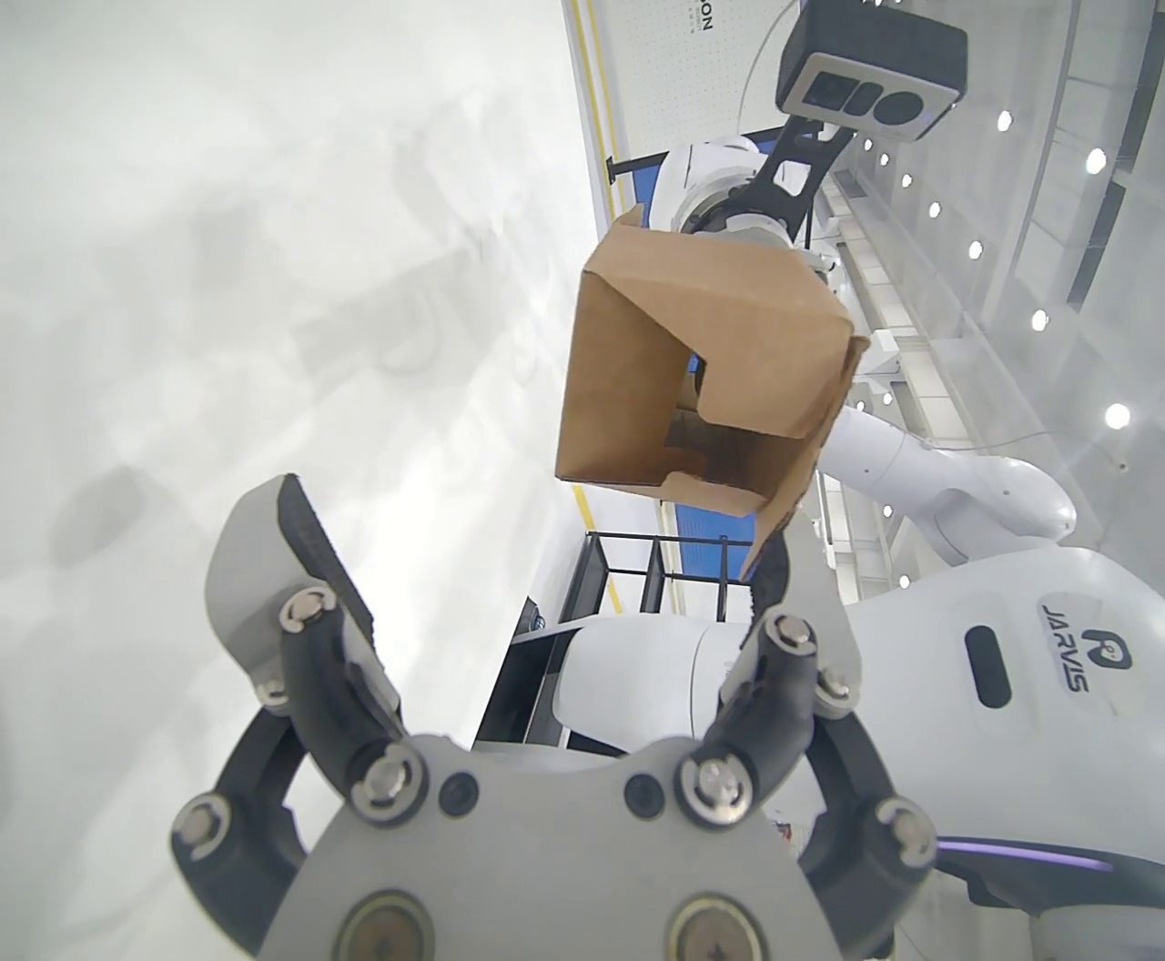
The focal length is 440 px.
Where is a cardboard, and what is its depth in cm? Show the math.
Position in the image: (661, 298)
Endpoints: (573, 328), (827, 434)
Apparent size = sqrt((827 - 573)^2 + (434 - 328)^2) = 275 px
Physical size: about 8.2 cm
Distance from the camera = focal length * physical size / apparent size = 440 * 8.2 / 275 = 13.1 cm
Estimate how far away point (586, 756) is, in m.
0.533
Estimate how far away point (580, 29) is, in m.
2.136
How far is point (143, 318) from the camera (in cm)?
14.0
